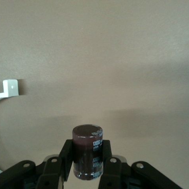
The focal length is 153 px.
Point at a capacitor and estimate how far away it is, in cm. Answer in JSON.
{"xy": [87, 151], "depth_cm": 13.8}
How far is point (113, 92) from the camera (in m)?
0.234
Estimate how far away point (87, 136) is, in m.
0.136
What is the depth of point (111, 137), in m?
0.247
